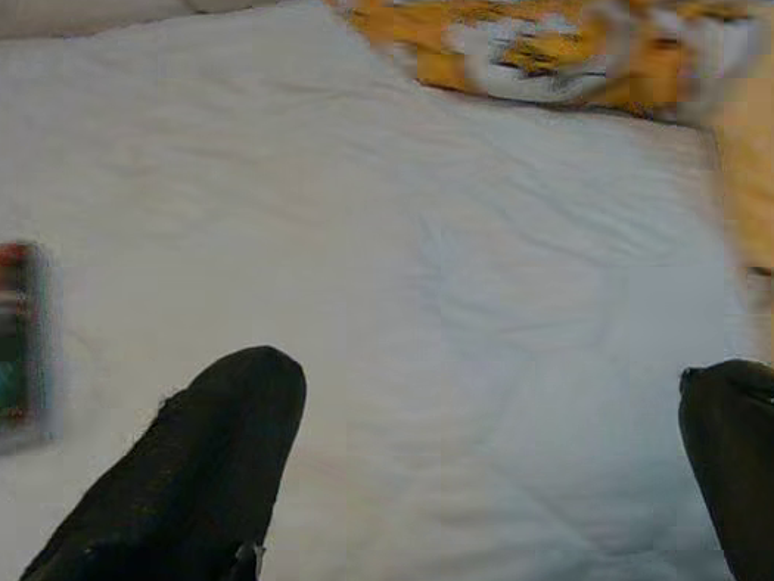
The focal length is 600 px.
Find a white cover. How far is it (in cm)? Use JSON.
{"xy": [485, 279], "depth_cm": 43.4}
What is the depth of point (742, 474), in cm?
8.1
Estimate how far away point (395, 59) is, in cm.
80.4
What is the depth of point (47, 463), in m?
0.326
